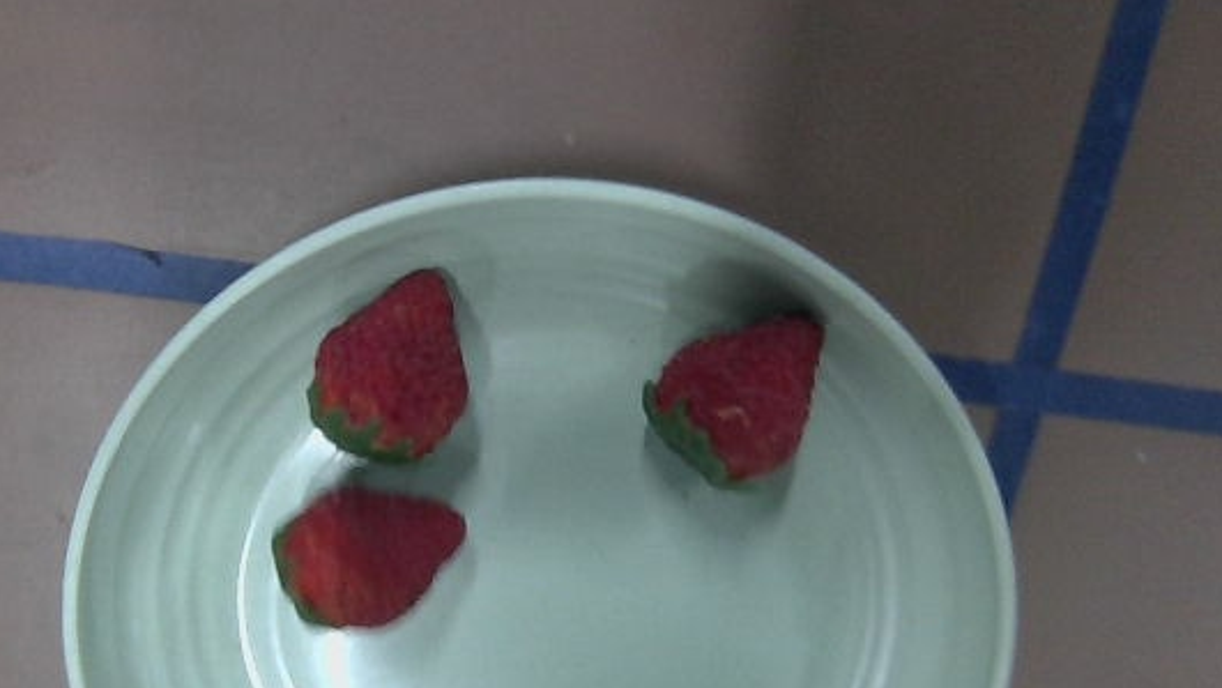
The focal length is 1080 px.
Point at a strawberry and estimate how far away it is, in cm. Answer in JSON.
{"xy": [387, 394], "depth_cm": 19.7}
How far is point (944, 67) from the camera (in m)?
0.21
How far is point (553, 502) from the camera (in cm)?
22.9
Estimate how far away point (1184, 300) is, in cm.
22.1
